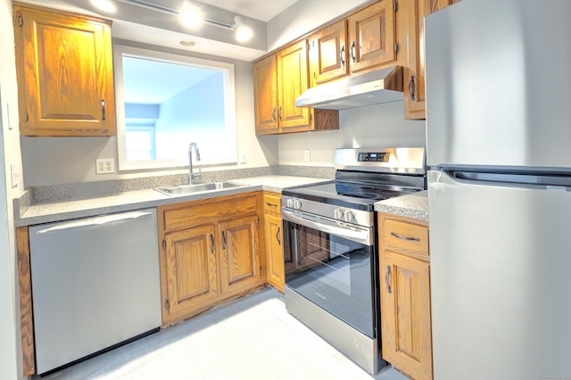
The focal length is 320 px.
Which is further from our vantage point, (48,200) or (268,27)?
(268,27)

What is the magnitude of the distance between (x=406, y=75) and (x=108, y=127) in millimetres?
1867

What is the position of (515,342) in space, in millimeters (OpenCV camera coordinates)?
(754, 499, 1040)

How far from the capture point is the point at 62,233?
169cm

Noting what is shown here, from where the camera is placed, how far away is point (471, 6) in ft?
3.45

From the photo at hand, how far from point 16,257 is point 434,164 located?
198 centimetres

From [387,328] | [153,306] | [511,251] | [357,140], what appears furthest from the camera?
[357,140]

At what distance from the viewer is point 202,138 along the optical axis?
5285 mm

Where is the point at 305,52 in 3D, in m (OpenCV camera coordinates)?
(0.15, -1.06, 2.44)

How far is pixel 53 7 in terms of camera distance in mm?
1863

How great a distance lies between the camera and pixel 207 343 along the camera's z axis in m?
1.98

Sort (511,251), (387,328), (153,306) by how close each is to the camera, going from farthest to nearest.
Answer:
(153,306) → (387,328) → (511,251)

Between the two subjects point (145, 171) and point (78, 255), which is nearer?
point (78, 255)

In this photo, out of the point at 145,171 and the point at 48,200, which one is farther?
the point at 145,171

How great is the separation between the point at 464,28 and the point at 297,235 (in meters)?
1.46

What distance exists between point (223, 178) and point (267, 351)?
1572 millimetres

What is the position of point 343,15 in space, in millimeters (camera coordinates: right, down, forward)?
(386, -1152, 2094)

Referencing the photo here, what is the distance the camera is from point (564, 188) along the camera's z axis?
2.98 feet

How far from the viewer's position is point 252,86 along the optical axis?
315cm

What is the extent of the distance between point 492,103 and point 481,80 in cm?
9

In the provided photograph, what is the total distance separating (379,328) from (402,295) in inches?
10.5

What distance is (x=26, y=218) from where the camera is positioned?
5.24 feet

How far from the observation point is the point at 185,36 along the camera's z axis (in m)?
2.39
